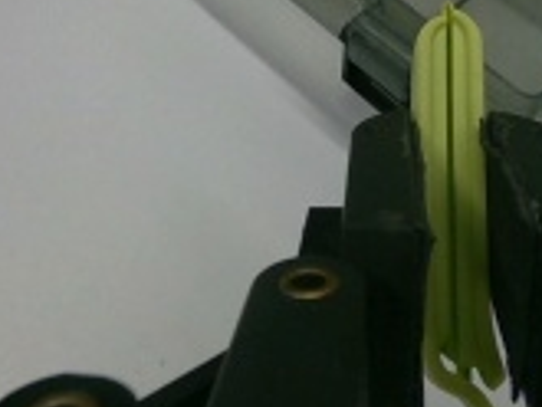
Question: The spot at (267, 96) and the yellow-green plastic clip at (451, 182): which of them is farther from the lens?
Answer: spot at (267, 96)

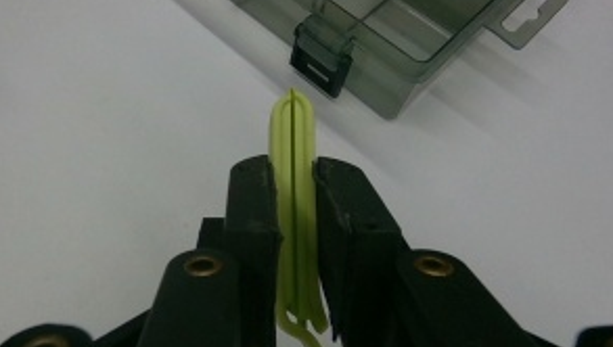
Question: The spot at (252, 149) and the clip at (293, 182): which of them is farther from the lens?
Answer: spot at (252, 149)

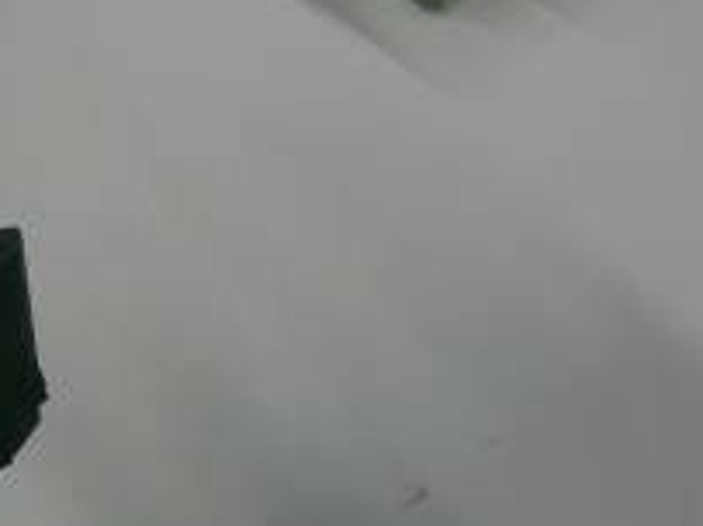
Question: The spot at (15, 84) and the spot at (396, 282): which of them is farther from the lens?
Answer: spot at (15, 84)

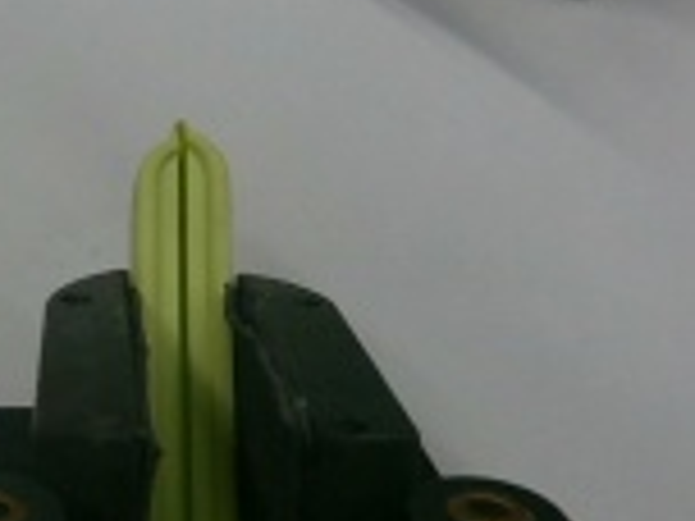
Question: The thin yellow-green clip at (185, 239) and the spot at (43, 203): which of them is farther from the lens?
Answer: spot at (43, 203)

